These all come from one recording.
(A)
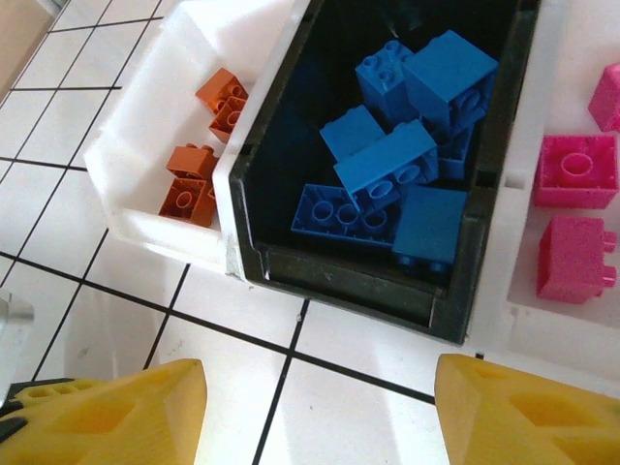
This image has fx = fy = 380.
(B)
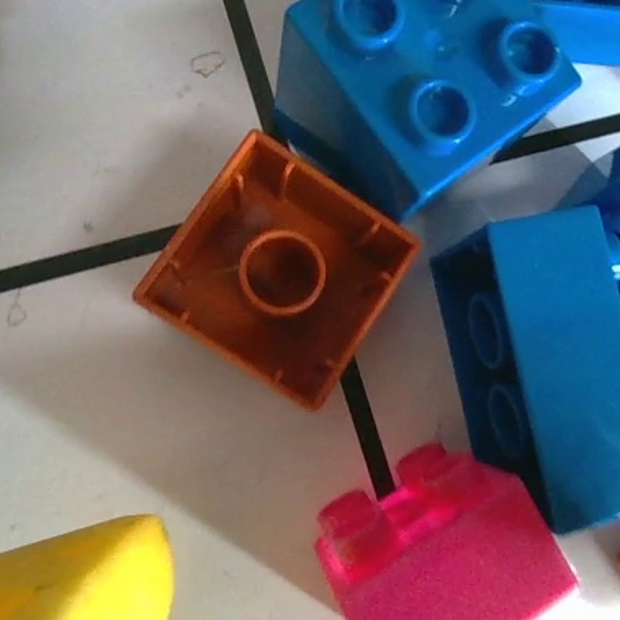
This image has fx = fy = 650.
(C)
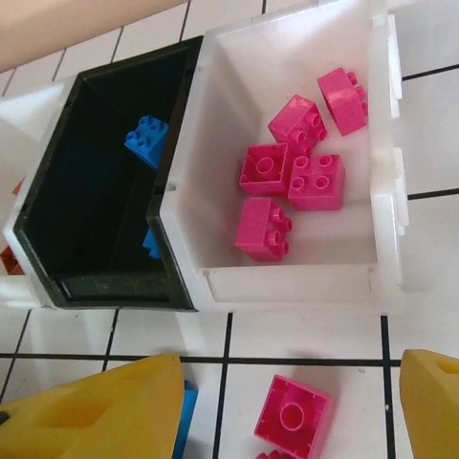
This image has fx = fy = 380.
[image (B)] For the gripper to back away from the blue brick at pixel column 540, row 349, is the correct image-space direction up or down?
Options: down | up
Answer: down
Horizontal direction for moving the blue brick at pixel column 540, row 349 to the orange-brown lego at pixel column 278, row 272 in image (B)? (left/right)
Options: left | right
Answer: left
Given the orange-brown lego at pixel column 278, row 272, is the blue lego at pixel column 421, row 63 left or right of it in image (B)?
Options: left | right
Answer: right
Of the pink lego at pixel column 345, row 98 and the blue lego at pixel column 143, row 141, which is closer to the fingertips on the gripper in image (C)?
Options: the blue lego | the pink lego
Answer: the pink lego
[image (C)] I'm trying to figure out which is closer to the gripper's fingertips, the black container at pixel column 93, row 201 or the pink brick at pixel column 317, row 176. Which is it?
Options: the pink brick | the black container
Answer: the pink brick
